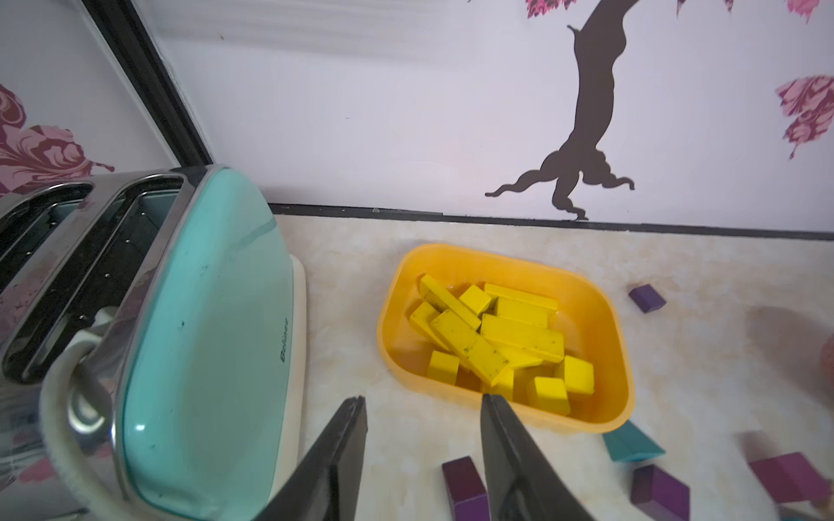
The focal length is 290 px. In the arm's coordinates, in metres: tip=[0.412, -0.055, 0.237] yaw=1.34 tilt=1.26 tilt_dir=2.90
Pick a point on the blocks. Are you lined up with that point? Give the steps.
Blocks: pixel (496, 336)
Going straight down, the gripper lands at: (410, 505)
Error right in the picture ≈ 0.093 m
Error up in the picture ≈ 0.135 m
Picture right, in the arm's axes = (cos(yaw), sin(yaw)) = (cos(1.34), sin(1.34)) = (0.229, 0.973)
Picture up, in the arm's axes = (-sin(yaw), cos(yaw)) = (-0.973, 0.229)
Move = error right × picture right + error up × picture up = 0.093 × (0.229, 0.973) + 0.135 × (-0.973, 0.229) = (-0.110, 0.121) m
New position = tip + move = (0.412, -0.055) + (-0.110, 0.121) = (0.302, 0.066) m
Distance to move = √((-0.110)² + 0.121²) = 0.164 m
Lined up (within 0.02 m)? 0.164 ≥ 0.02, so no
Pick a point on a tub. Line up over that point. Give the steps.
Tub: pixel (619, 360)
Going straight down, the gripper lands at: (410, 505)
Error right in the picture ≈ 0.202 m
Error up in the picture ≈ 0.098 m
Picture right, in the arm's axes = (cos(yaw), sin(yaw)) = (cos(1.34), sin(1.34)) = (0.229, 0.973)
Picture up, in the arm's axes = (-sin(yaw), cos(yaw)) = (-0.973, 0.229)
Move = error right × picture right + error up × picture up = 0.202 × (0.229, 0.973) + 0.098 × (-0.973, 0.229) = (-0.049, 0.219) m
New position = tip + move = (0.412, -0.055) + (-0.049, 0.219) = (0.363, 0.164) m
Distance to move = √((-0.049)² + 0.219²) = 0.224 m
Lined up to begin with (within 0.02 m)? 0.224 ≥ 0.02, so no
